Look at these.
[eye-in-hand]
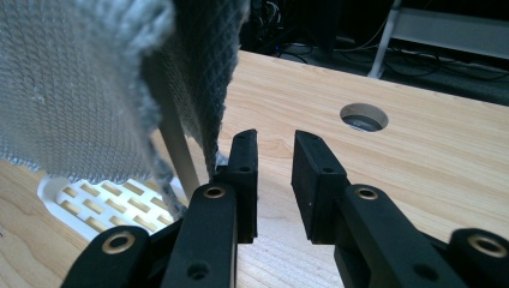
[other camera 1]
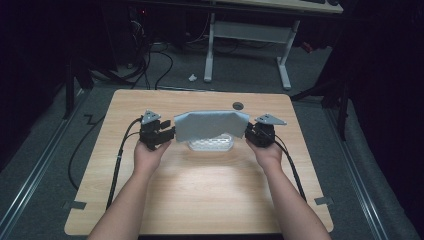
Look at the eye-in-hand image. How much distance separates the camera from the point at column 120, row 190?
8 inches.
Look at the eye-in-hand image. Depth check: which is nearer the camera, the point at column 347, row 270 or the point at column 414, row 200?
The point at column 347, row 270.
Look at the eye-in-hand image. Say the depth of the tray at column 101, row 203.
8 inches.
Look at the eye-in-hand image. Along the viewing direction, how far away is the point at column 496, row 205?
8 inches.
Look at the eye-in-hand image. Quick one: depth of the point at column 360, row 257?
3 inches.
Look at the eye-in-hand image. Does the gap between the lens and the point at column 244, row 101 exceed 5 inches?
Yep.
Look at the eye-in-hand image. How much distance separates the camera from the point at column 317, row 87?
13 inches.
